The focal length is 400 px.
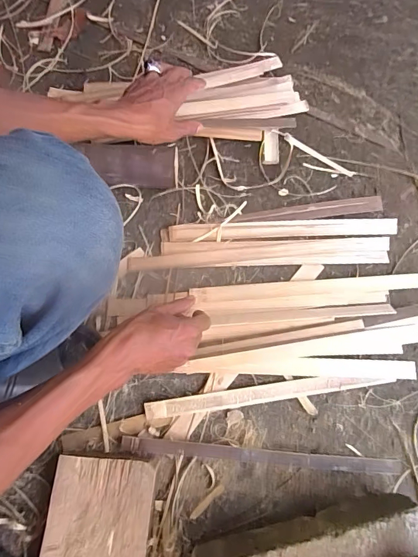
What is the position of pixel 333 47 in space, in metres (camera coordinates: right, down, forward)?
(0.218, -0.405, 0.705)

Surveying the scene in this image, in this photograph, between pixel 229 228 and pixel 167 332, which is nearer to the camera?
pixel 167 332

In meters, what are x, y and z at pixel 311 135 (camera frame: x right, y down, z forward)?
(0.167, -0.235, 0.660)

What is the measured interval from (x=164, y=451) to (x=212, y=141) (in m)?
0.471

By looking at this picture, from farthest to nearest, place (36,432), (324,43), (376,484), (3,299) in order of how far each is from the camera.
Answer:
1. (324,43)
2. (376,484)
3. (36,432)
4. (3,299)

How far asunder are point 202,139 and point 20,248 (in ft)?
1.669

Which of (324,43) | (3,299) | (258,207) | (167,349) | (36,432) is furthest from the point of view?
(324,43)

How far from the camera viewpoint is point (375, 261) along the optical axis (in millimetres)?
604

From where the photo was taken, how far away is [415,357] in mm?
565

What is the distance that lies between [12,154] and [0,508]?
1.607 ft

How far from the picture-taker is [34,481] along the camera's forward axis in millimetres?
532

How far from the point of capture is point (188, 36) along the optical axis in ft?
2.342

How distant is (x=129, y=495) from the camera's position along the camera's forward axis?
477mm

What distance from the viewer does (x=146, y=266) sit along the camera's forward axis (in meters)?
0.606

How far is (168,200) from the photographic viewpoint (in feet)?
2.095

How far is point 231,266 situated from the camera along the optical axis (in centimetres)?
60.5

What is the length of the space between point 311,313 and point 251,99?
359 millimetres

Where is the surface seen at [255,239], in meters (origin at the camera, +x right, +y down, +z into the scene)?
(0.071, -0.059, 0.611)

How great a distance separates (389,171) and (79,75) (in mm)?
549

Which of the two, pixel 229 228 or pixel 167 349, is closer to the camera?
pixel 167 349

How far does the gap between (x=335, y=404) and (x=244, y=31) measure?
0.646 metres

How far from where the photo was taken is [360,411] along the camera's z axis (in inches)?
21.64

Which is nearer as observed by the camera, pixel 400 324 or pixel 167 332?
pixel 167 332
